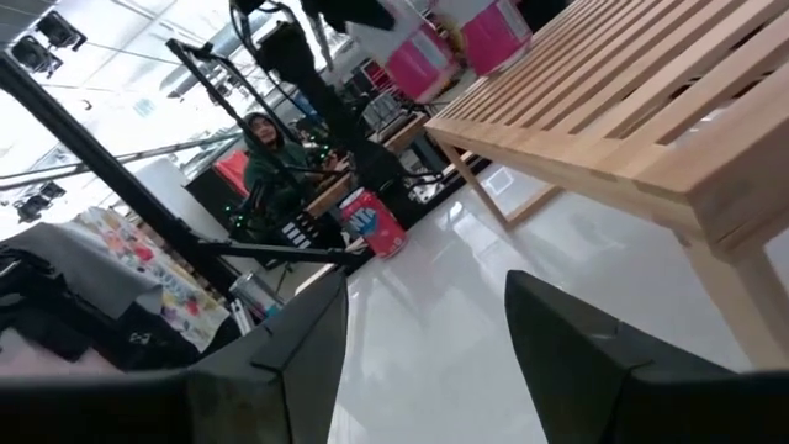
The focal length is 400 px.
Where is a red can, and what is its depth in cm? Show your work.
Location: (367, 215)
Opposite edges: (350, 196), (398, 249)
Apparent span = sqrt((398 - 350)^2 + (249 - 196)^2) = 72 px
Actual span: about 12.8 cm
Distance = focal length * actual span / apparent span = 400 * 12.8 / 72 = 71.1 cm
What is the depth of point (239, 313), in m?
0.737
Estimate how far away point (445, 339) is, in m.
0.415
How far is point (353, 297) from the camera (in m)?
0.686
